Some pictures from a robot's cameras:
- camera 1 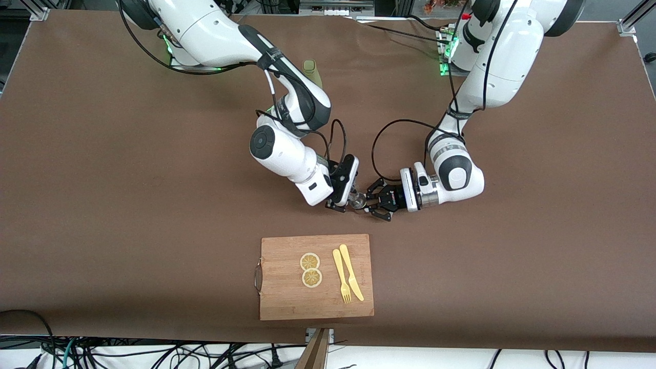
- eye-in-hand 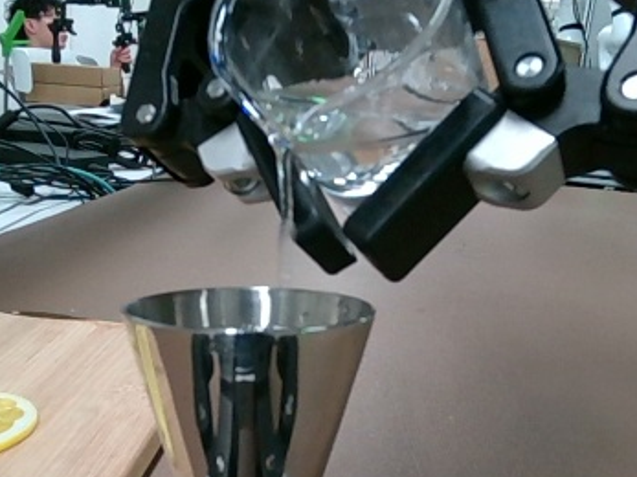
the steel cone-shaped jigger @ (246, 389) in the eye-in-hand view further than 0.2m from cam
no
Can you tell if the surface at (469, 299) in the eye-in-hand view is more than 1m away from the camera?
no
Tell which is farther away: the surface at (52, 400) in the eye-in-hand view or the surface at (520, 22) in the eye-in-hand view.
surface at (52, 400) in the eye-in-hand view
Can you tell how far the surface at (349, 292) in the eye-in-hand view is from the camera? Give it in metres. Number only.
0.620
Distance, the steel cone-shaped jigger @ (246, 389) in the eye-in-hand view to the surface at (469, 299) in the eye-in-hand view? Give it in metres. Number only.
0.537
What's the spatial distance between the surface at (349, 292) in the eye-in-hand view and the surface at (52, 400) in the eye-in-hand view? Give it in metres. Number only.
0.321
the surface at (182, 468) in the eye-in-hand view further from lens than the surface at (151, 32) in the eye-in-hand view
no
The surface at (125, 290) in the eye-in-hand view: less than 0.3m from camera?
no
